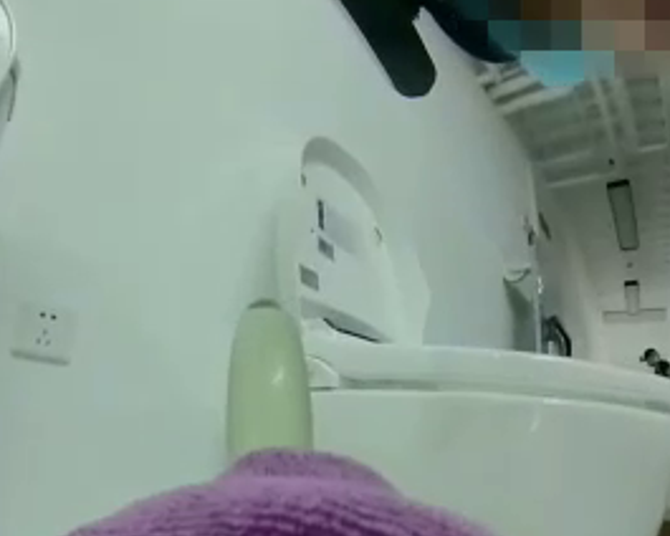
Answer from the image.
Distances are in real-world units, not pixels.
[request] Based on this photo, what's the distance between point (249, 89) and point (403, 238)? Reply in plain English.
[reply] My estimate is 51.5 centimeters.
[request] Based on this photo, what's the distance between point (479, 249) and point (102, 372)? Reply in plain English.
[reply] My estimate is 163.4 centimeters.
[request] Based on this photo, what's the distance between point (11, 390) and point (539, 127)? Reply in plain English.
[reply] My estimate is 343.6 centimeters.
